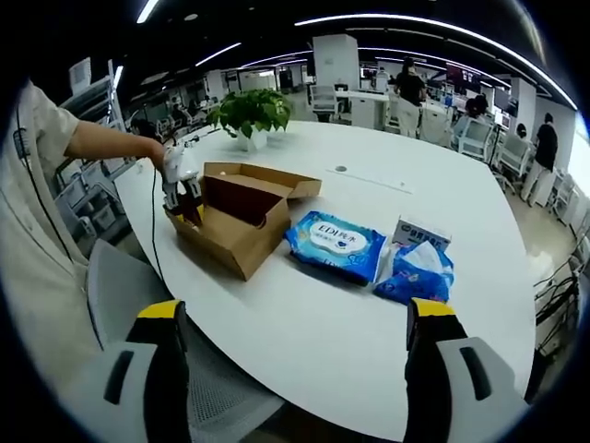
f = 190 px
### real length of the blue wet-wipe pack at <323, 240>, in inches? Leave out the unit.
6.8

### At what distance from the camera does the brown cardboard shoe box appear, in inches? Leave out the unit.
18.6

### What's the distance to the blue wet-wipe pack at <323, 240> from the camera position, in inches? Leave out the unit.
13.4

